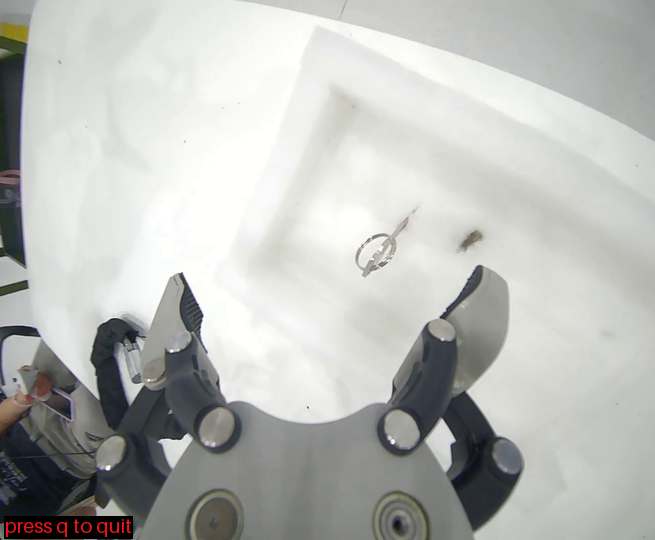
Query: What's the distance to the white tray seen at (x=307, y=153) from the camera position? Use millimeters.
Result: 176 millimetres.
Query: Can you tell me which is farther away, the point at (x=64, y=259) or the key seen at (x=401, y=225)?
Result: The point at (x=64, y=259).
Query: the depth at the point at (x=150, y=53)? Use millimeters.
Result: 205 millimetres.
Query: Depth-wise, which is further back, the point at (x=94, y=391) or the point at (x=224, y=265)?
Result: The point at (x=94, y=391).
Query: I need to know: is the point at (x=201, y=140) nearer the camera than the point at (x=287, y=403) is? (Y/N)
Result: Y.
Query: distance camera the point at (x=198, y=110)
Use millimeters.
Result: 201 millimetres.
